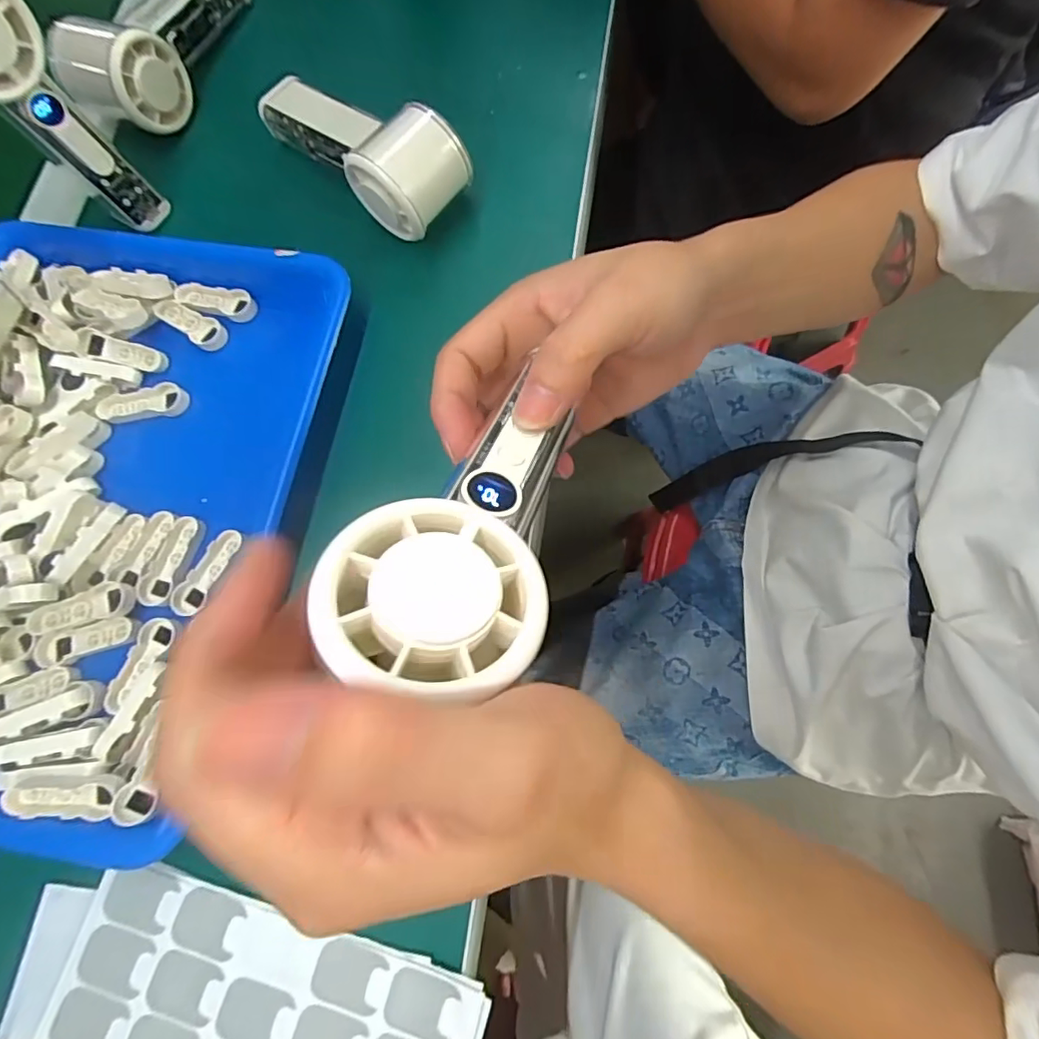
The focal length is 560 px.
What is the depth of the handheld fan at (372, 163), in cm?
36.6
